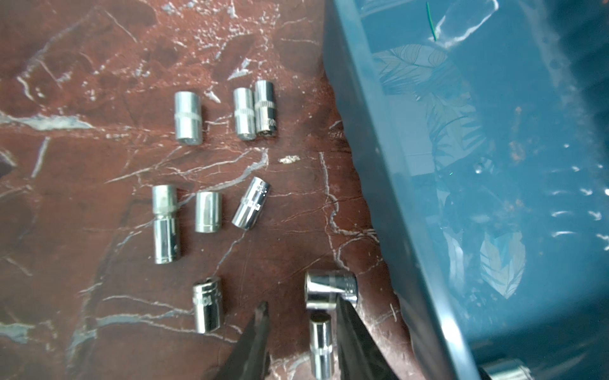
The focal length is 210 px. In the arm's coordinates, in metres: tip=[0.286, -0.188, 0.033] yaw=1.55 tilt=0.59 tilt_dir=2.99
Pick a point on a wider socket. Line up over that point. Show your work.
Wider socket: pixel (329, 289)
Going straight down, the gripper lands at: (301, 295)
Offset right in the image ≈ 0.014 m
Offset up in the image ≈ 0.004 m
Image right, in the arm's axes = (cos(yaw), sin(yaw)) = (cos(1.55), sin(1.55)) = (0.021, 1.000)
Image up, in the arm's axes = (-sin(yaw), cos(yaw)) = (-1.000, 0.021)
Move = offset right · image right + offset up · image up = 0.014 · (0.021, 1.000) + 0.004 · (-1.000, 0.021) = (-0.004, 0.014) m
Goal = tip + move = (0.286, -0.188) + (-0.004, 0.014) = (0.282, -0.174) m
Length of the move = √((-0.004)² + 0.014²) = 0.015 m
Lined up before the move (within 0.02 m)? 0.015 < 0.02, so yes
